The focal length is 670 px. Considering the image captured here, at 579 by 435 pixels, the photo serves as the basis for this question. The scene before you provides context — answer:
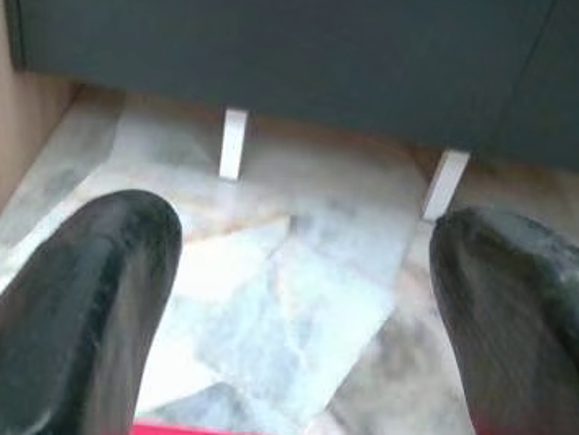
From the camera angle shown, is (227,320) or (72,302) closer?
(72,302)

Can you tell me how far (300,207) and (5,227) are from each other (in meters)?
0.515

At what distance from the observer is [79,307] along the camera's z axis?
63 millimetres

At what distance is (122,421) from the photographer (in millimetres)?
72

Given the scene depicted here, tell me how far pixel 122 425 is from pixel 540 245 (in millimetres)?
52

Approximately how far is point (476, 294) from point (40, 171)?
1183 mm

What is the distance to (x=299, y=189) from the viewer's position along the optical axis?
126.3cm

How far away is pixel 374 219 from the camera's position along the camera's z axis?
124.2 centimetres

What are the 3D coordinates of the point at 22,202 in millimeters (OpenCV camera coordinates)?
(-456, -24, 1096)

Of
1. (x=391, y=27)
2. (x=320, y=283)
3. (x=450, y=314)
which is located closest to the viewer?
(x=450, y=314)

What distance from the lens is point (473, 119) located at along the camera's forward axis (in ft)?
3.361

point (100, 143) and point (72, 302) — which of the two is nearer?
point (72, 302)

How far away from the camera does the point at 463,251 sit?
0.092 m

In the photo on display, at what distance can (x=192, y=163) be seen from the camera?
4.145 ft

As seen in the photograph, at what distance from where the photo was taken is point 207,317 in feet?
3.259

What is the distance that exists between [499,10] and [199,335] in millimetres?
625

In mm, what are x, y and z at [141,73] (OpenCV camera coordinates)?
(-230, -223, 1006)

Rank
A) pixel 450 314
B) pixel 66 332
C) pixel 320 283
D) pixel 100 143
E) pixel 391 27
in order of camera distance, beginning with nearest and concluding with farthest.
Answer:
pixel 66 332, pixel 450 314, pixel 391 27, pixel 320 283, pixel 100 143

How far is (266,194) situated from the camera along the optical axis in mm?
1237

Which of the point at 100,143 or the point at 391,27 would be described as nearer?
the point at 391,27

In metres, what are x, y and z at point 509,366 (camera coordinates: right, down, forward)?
(0.025, 0.017, 0.077)

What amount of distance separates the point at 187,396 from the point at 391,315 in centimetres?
36.0
